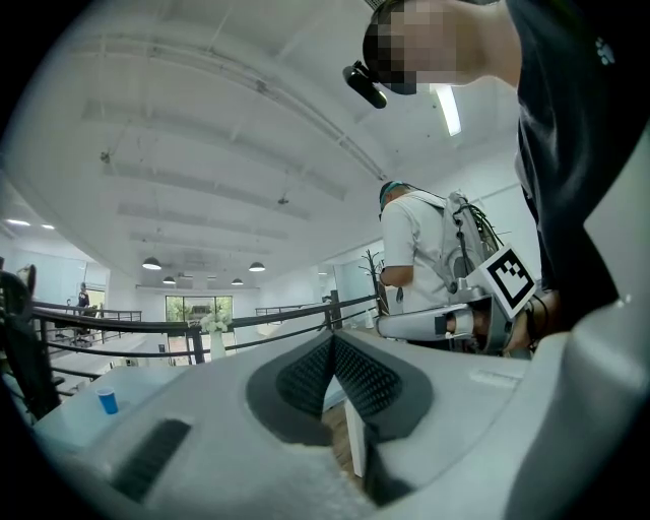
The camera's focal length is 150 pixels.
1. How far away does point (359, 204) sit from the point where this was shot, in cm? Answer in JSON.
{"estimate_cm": 355.4}
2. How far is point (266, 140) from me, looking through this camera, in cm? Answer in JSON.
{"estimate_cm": 208.0}
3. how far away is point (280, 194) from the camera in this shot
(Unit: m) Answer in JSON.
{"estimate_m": 3.552}
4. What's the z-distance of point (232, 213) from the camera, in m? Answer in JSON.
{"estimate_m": 3.765}
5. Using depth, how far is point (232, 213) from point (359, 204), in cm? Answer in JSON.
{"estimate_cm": 342.3}
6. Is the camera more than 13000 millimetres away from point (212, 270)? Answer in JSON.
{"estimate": false}
